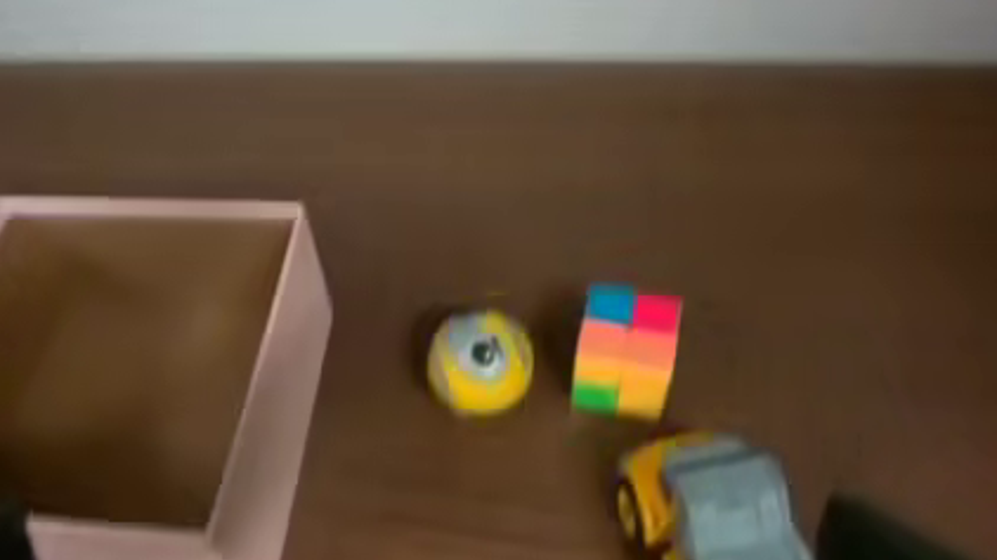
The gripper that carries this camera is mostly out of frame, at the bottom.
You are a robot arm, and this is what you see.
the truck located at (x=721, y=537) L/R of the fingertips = Right.
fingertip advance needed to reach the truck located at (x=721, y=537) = 171 millimetres.
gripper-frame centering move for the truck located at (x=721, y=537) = 131 millimetres right, then 164 millimetres down.
